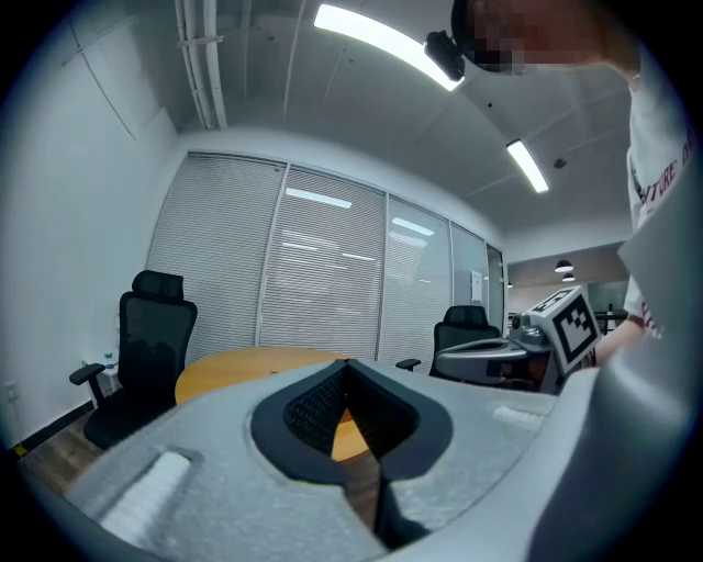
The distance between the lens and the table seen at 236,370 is 0.65 m.
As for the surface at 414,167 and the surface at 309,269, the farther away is the surface at 414,167.
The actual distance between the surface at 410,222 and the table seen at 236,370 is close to 2.13 m.
